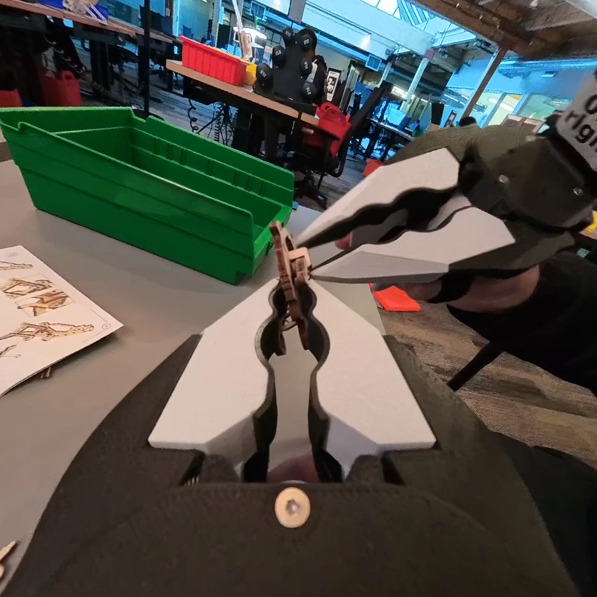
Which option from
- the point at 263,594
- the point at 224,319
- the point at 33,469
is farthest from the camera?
the point at 33,469

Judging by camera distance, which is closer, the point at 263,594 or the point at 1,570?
the point at 263,594

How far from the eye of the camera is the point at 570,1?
3272mm

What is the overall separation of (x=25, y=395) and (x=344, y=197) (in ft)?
0.80

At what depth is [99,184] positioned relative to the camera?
0.31 metres

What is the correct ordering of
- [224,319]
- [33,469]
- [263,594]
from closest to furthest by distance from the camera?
[263,594] → [224,319] → [33,469]

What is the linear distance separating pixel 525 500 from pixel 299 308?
9.2 cm

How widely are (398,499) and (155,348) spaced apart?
250 millimetres

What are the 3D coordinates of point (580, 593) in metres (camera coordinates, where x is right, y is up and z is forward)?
(0.198, -0.208, 0.196)

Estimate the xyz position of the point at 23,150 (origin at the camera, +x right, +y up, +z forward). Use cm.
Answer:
(-29.1, 15.5, 30.5)

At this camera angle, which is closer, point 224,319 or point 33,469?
point 224,319

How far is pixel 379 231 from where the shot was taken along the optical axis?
6.97 inches

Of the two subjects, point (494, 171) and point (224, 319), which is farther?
point (494, 171)

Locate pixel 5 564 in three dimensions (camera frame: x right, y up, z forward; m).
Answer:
(-0.142, -0.129, 0.132)

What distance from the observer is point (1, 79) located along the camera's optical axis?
1.87m

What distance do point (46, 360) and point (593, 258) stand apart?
764 mm

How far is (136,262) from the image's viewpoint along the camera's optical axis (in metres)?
0.33

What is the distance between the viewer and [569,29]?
5.11 metres

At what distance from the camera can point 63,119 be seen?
0.36m

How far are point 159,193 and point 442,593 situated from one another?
341mm

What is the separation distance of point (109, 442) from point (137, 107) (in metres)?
4.35

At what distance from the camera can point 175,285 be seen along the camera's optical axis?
324 mm

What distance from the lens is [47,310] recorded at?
23.9 cm
